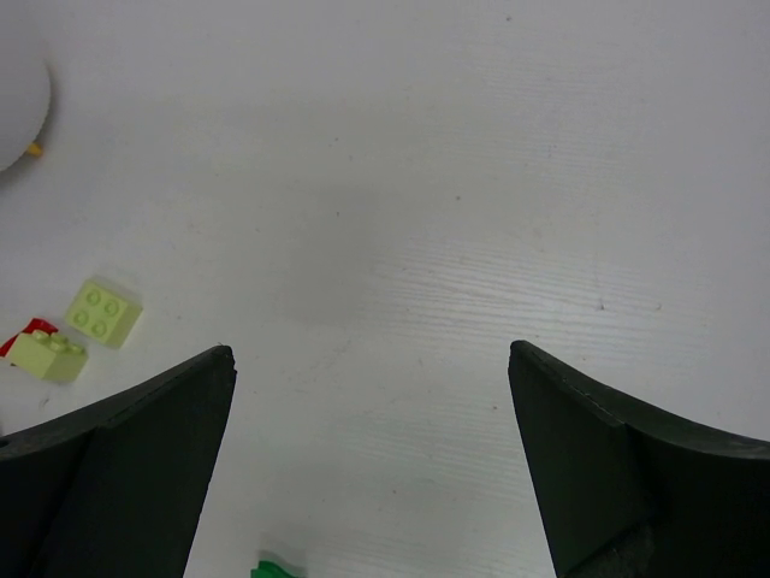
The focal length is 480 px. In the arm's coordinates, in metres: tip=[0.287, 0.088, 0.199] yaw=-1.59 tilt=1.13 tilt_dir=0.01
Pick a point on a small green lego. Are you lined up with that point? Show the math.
Small green lego: at (105, 316)
Where the gripper would land if lowered vertically: (401, 386)
Error right in the picture ≈ -0.200 m
Error up in the picture ≈ 0.050 m
Picture right, in the arm's axes = (cos(yaw), sin(yaw)) = (cos(-1.59), sin(-1.59)) = (-0.019, -1.000)
Picture up, in the arm's axes = (-sin(yaw), cos(yaw)) = (1.000, -0.019)
Move = error right · picture right + error up · picture up = -0.200 · (-0.019, -1.000) + 0.050 · (1.000, -0.019) = (0.054, 0.199) m
New position = tip + move = (0.287, 0.088) + (0.054, 0.199) = (0.341, 0.287) m
Length of the move = √(0.054² + 0.199²) = 0.206 m
Lined up (within 0.02 m)? 0.206 ≥ 0.02, so no
